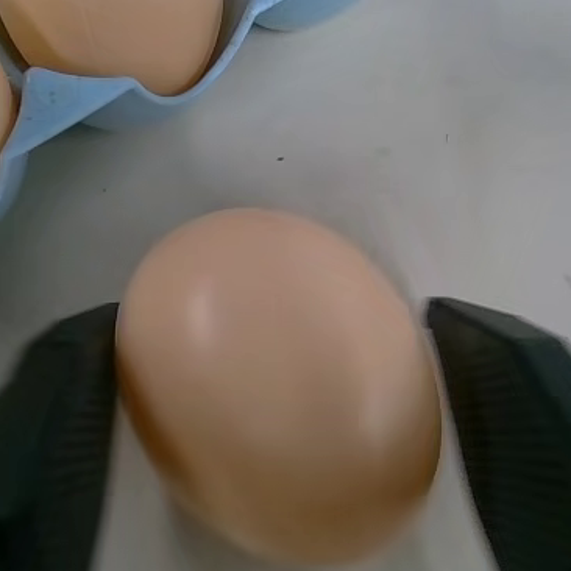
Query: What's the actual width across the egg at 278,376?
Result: Approx. 4.3cm
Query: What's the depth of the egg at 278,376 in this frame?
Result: Approx. 7.5cm
